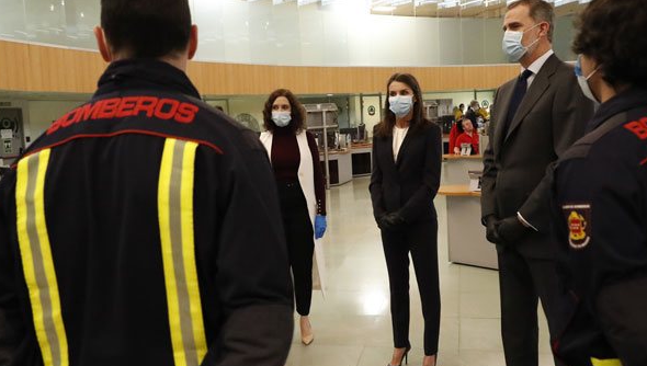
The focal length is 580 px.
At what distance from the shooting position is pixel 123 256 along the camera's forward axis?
1071 mm

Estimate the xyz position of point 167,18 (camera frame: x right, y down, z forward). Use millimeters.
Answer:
(-306, -323, 1138)

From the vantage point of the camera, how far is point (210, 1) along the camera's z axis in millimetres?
12307

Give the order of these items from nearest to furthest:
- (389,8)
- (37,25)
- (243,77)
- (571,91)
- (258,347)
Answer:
(258,347) → (571,91) → (37,25) → (243,77) → (389,8)

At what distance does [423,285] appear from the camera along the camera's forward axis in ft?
11.1

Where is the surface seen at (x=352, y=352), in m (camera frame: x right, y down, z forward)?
(0.20, 1.14, 3.86)

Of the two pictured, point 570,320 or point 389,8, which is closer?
point 570,320

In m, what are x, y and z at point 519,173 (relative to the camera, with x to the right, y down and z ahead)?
(0.88, -0.04, 2.59)

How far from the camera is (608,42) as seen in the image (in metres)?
1.34

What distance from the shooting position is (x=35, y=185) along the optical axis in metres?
1.12

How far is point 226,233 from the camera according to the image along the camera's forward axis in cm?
107

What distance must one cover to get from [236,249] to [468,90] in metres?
18.8

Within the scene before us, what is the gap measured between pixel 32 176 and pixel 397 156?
2544mm

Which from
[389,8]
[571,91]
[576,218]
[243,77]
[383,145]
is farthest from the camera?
[389,8]

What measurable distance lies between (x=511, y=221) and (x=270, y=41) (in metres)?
12.4

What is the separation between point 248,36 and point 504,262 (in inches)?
466

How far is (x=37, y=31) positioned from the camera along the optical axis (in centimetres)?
874

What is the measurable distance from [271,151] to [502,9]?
51.8 feet

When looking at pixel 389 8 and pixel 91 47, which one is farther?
pixel 389 8

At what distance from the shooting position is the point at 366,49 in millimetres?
16365

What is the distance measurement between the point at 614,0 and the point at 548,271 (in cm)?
141

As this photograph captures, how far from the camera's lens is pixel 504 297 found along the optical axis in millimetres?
2743
